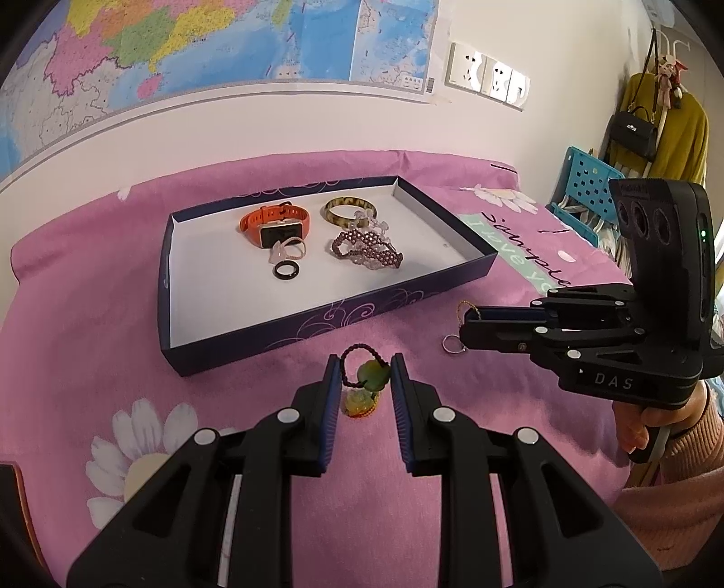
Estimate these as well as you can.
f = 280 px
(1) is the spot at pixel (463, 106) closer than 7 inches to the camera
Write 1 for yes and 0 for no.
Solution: 0
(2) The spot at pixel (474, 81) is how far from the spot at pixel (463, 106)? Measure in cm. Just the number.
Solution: 5.9
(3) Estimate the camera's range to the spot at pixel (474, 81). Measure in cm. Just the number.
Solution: 37.7
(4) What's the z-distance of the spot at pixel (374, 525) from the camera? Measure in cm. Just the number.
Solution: 10.9
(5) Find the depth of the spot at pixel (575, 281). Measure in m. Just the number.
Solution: 0.300
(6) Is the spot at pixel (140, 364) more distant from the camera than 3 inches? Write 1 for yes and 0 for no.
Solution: 1
